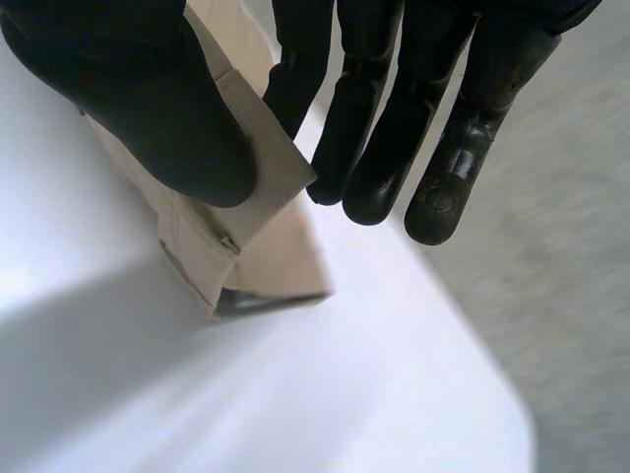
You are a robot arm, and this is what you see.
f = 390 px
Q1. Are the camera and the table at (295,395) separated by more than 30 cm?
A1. Yep.

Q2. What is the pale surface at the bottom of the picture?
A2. It looks like a smooth white tabletop with a rounded corner.

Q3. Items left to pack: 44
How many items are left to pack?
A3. 44 items

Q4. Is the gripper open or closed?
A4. The hand is partly closed, with the tan item between its thumb and fingers.

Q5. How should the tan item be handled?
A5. Grip gently, avoid crushing it.

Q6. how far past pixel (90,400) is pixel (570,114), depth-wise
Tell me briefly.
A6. About 26.6 cm further away.

